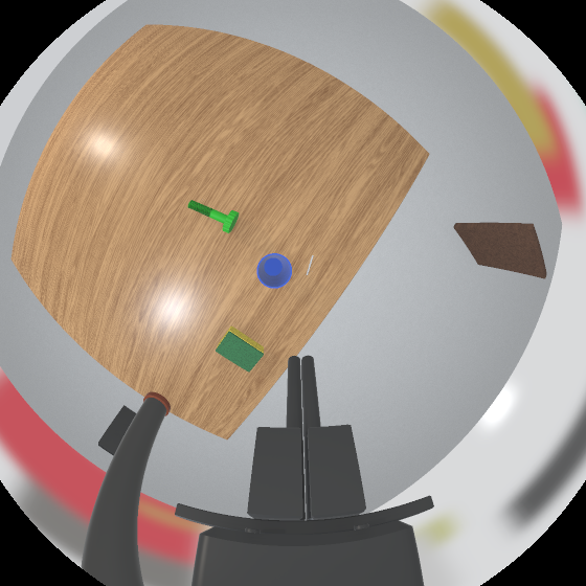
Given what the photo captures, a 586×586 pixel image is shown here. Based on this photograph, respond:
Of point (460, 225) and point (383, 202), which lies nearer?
point (383, 202)

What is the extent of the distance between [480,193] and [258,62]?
2.324 meters

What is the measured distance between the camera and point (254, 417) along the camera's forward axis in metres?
1.642

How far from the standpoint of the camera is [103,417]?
1491mm

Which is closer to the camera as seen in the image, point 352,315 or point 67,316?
point 67,316

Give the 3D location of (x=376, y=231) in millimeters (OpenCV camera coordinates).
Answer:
(202, -148, 484)

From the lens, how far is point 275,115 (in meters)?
0.391

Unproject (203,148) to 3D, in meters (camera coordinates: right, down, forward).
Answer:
(-0.206, -0.334, 0.391)

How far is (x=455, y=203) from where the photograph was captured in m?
1.436

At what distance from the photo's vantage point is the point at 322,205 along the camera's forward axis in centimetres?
45.6

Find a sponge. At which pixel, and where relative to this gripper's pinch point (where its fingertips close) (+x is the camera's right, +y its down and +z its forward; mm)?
(240, 348), offset (-124, 80, 338)

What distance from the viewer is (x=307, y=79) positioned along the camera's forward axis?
1.209 feet

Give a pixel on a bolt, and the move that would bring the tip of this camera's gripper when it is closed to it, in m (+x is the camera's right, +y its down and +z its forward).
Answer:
(216, 215), offset (-0.161, -0.204, 0.274)

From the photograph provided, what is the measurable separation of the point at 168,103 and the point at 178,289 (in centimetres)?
50.2

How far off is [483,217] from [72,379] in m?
4.721

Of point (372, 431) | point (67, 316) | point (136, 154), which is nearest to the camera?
point (136, 154)

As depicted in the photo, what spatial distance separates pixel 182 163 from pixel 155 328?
1.335ft

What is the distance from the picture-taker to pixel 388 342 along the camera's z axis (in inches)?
64.16

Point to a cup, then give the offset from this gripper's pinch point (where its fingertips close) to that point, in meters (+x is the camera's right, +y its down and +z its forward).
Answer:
[274,270], offset (-0.045, -0.095, 0.345)

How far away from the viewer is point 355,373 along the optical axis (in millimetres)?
1653
